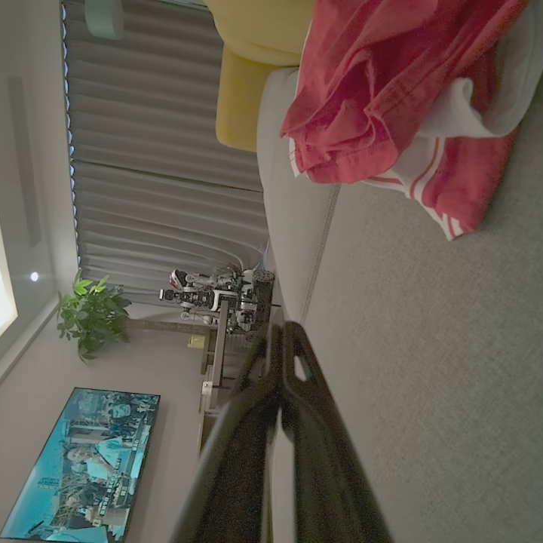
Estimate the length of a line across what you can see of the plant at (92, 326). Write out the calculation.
Physical size: about 72.3 cm
Opposite edges: (90, 359), (95, 284)
Size in pixels = sqrt((95 - 90)^2 + (359 - 284)^2) = 75 px
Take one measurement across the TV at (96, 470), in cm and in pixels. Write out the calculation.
Physical size: about 72.0 cm
Opposite edges: (38, 456), (136, 481)
Size in pixels = sqrt((136 - 38)^2 + (481 - 456)^2) = 101 px
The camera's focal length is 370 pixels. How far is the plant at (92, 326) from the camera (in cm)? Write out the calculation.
Distance from the camera = focal length * physical size / size in pixels = 370 * 72.3 / 75 = 356.7 cm
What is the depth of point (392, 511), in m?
0.26
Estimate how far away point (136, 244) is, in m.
4.13
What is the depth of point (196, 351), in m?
3.84
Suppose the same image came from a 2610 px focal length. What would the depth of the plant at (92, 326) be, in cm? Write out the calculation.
Distance from the camera = focal length * physical size / size in pixels = 2610 * 72.3 / 75 = 2516.0 cm
